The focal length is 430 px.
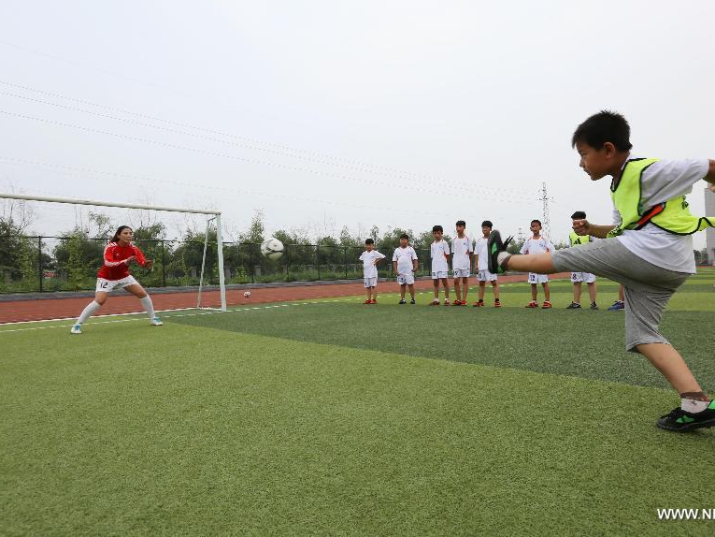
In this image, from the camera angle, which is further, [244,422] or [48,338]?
[48,338]

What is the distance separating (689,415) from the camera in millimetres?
2182

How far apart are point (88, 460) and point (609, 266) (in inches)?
114

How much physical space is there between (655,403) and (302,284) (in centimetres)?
2454

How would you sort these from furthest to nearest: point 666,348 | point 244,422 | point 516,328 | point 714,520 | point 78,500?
point 516,328 → point 244,422 → point 666,348 → point 78,500 → point 714,520

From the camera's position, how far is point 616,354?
13.7ft

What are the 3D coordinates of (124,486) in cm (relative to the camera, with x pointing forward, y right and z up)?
(198, -104, -98)

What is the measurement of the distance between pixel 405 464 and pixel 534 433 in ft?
2.60

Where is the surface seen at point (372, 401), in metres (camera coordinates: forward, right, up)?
(3.01, 0.11, -0.94)

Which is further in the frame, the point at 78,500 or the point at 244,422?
the point at 244,422

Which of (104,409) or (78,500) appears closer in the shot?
(78,500)

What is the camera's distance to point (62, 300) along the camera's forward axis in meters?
17.5

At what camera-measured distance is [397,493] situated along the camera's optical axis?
69.7 inches

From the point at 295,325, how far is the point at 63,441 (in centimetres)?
496

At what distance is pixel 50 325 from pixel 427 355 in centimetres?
831

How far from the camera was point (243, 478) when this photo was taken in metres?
1.99

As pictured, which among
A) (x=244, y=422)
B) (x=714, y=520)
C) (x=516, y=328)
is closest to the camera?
(x=714, y=520)

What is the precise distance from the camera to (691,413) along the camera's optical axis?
7.12ft

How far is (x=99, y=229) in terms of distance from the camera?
72.3ft

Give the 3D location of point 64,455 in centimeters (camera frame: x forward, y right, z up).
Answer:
(238, -156, -100)

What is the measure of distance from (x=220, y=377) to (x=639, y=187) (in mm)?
3549

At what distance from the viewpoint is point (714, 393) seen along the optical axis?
2.82m

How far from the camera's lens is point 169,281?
22.5 m
